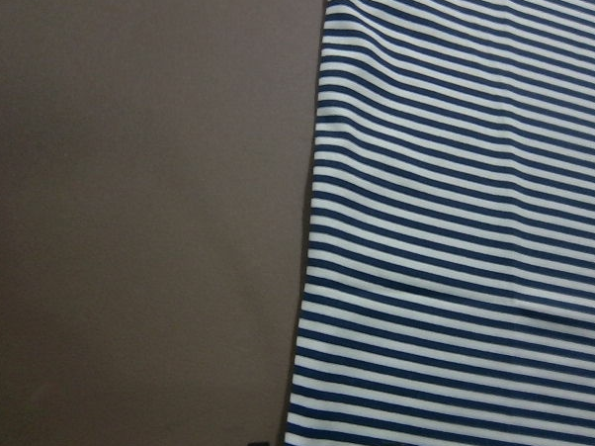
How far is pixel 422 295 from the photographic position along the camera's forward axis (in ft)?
0.608

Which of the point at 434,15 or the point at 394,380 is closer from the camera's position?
the point at 394,380

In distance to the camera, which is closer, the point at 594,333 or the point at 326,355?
the point at 326,355

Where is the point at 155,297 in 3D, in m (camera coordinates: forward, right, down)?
(0.165, -0.051, 0.027)

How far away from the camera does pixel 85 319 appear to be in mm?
159

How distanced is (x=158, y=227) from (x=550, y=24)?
8.25 inches

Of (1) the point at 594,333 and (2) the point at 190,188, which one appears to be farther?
(1) the point at 594,333

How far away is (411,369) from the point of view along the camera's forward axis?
0.178 meters

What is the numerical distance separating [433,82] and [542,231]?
0.267ft

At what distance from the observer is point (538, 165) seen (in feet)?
0.680

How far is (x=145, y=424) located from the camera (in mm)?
157

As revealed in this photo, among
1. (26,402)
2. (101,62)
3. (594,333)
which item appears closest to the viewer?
(26,402)

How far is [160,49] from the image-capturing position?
0.181 metres

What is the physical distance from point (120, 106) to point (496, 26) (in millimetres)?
176

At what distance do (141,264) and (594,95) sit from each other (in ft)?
0.722

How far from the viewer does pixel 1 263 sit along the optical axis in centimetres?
15.8

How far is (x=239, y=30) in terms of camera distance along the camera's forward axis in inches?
7.40

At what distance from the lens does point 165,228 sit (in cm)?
16.9

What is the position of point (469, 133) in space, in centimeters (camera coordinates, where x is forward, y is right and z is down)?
(20.4, 7.6, -4.0)

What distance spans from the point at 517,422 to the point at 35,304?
0.187 m

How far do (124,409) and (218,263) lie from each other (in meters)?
0.059

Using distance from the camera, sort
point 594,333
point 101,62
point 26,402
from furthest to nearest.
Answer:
point 594,333, point 101,62, point 26,402

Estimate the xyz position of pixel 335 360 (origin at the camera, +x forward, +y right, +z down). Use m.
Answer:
(0.173, 0.014, 0.052)
